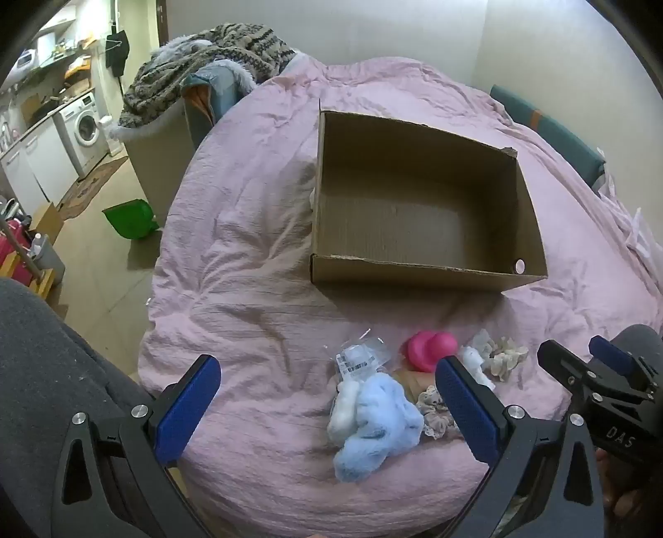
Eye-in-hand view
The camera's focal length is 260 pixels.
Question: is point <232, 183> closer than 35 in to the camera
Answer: Yes

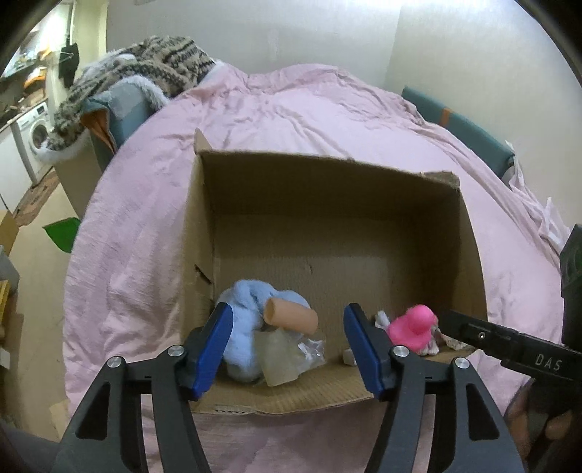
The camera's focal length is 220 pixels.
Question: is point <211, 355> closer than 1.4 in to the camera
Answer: No

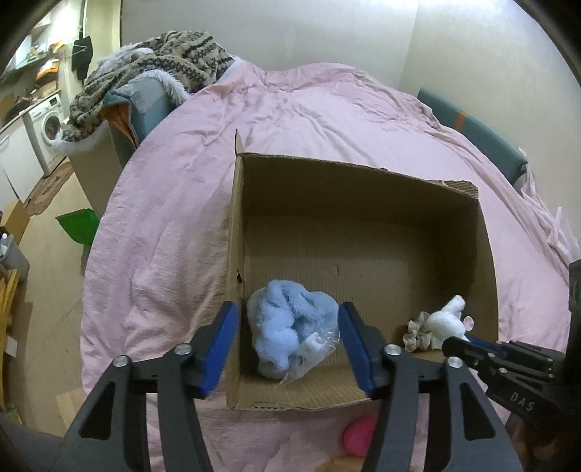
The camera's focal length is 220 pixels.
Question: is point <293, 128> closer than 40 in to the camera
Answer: Yes

